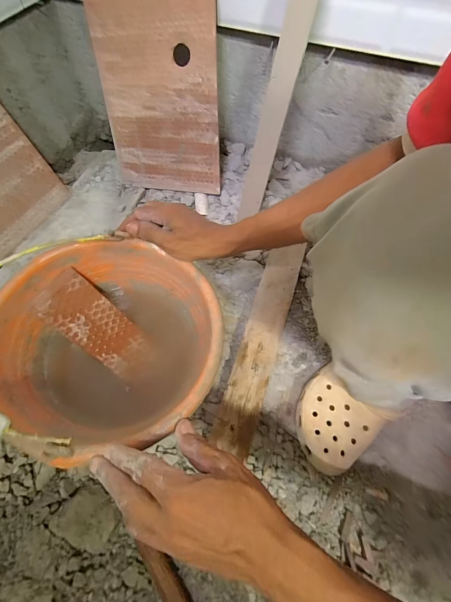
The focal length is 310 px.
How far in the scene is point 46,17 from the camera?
1.978 feet

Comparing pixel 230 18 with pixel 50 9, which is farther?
pixel 50 9

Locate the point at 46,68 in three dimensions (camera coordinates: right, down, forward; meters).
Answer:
(-0.436, -0.567, 0.660)

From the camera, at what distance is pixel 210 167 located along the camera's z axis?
63.2 cm

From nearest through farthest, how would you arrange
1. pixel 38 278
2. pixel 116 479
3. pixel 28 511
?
pixel 116 479 → pixel 38 278 → pixel 28 511

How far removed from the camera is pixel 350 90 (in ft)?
1.73

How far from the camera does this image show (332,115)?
0.58 m

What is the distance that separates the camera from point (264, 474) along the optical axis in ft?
1.65

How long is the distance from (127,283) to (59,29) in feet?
2.19

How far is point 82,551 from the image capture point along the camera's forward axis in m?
0.45

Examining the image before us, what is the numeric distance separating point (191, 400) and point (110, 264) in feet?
0.78

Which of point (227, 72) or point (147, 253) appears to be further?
point (227, 72)

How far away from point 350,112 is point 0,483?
86.2 centimetres

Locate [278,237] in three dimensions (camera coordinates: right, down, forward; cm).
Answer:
(6.5, -8.3, 37.5)

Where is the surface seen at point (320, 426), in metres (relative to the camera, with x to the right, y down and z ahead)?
(0.133, 0.171, 0.468)

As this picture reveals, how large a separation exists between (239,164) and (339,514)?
2.290 feet

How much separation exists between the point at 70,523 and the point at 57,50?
95.9 centimetres

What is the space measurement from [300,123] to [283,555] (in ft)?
2.24

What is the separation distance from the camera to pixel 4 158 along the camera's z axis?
0.57 m

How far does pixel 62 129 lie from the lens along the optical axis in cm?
77.5

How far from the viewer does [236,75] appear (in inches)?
22.93

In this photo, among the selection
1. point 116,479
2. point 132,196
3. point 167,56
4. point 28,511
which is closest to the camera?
point 116,479
